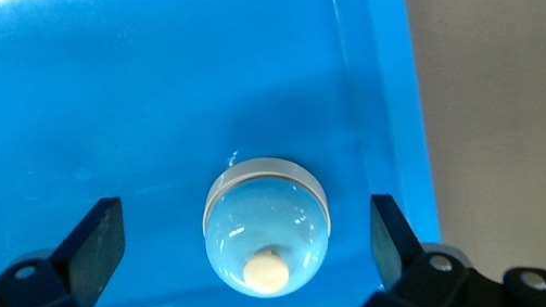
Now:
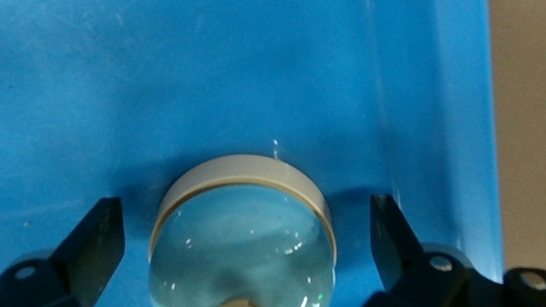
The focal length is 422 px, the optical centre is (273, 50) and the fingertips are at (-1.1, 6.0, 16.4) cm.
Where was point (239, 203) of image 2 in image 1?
[263, 191]
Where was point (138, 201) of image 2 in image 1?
[192, 191]
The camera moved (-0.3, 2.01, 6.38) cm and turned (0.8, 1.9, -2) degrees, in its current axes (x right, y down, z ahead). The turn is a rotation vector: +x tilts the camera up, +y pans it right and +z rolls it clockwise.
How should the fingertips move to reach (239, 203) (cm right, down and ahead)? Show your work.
Same point in image 1: (263, 191)
Lens distortion: small
Without the rotation = (263, 191) rotated by (-0.8, -1.9, 2) degrees = (244, 197)
Disparity in y = 197 - 203 = -6 px, too small to triangulate
Estimated depth ≈ 12.9 cm
Right of the camera = (x - centre x) * depth / focal length = (239 - 273) * 12.9 / 422 = -1.0 cm
Down from the camera = (y - centre y) * depth / focal length = (203 - 50) * 12.9 / 422 = 4.7 cm
Offset = (right, down, depth) - fingertips = (-1.0, 4.7, 12.9) - (-1.1, 6.0, 16.4) = (0.1, -1.3, -3.5) cm
If I closed now, would that point be between the fingertips? maybe
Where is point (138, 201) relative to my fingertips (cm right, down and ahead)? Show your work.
Same point in image 1: (192, 191)
Lens distortion: small
Without the rotation = (192, 191) rotated by (-0.8, -1.9, 2) degrees = (172, 195)
Disparity in x = 172 - 138 = 34 px
Pixels from centre = 172 - 273 = -101 px
Depth = (focal length * move right - pixels from centre * move ahead) / disparity = (422 * (-0.3) - (-101) * 6.38) / 34 = (-126.6 - (-644.38)) / 34 = 517.78 / 34 = 15.2 cm
Right of the camera = (x - centre x) * depth / focal length = (138 - 273) * 15.2 / 422 = -4.9 cm
Down from the camera = (y - centre y) * depth / focal length = (201 - 50) * 15.2 / 422 = 5.4 cm
Offset = (right, down, depth) - fingertips = (-4.9, 5.4, 15.2) - (-1.1, 6.0, 16.4) = (-3.8, -0.6, -1.2) cm
If I closed now, would that point be between the fingertips? maybe
